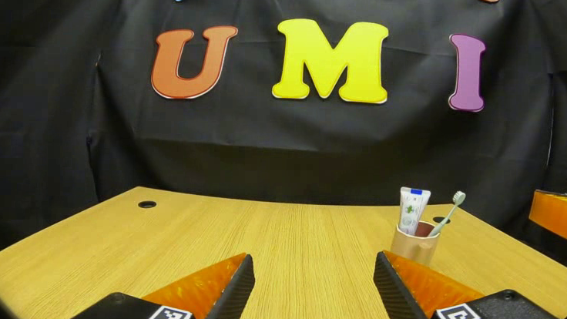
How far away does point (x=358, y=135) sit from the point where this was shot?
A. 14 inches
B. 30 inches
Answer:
B. 30 inches
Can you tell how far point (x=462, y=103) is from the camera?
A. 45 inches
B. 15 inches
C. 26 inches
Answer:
C. 26 inches
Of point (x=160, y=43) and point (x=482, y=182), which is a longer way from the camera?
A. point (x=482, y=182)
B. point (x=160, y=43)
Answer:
B. point (x=160, y=43)
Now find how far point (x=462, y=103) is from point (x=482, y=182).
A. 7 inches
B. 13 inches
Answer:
B. 13 inches
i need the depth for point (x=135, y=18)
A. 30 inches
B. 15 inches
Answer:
A. 30 inches
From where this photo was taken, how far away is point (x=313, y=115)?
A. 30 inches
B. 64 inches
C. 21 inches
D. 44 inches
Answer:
A. 30 inches
